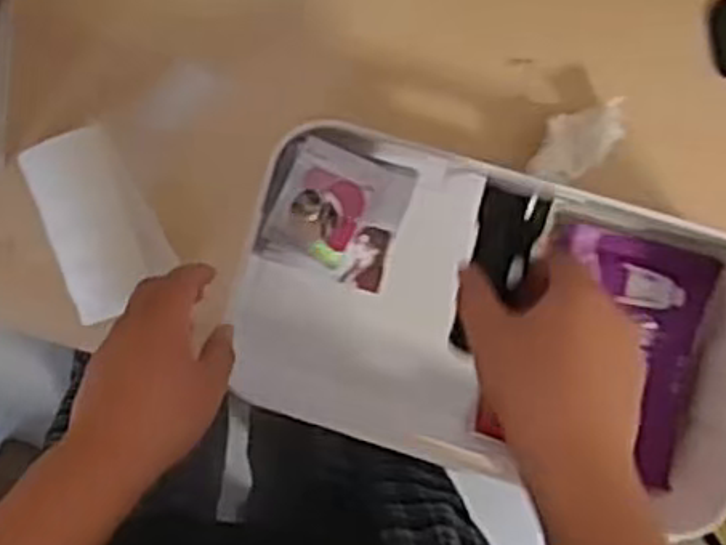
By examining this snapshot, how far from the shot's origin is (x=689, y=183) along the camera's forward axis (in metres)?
0.724

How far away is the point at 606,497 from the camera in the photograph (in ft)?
1.470

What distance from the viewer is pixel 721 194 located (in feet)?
2.385

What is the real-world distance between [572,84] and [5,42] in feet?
1.248

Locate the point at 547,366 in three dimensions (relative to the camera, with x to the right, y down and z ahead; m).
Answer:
(0.077, 0.040, 0.471)

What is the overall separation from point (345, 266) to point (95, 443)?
220mm

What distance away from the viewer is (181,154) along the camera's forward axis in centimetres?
61.6

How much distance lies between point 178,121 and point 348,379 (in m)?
0.204

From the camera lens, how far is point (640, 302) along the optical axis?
670 millimetres

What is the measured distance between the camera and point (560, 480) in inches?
17.80

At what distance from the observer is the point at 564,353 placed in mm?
473

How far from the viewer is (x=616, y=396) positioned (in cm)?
46.6

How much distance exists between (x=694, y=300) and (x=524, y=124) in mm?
150

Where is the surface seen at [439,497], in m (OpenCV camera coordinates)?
(0.044, 0.147, 0.692)

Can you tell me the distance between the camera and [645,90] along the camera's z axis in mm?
705

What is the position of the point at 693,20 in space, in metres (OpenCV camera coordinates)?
(0.206, -0.167, 0.686)

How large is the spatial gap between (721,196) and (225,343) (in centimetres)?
38.3
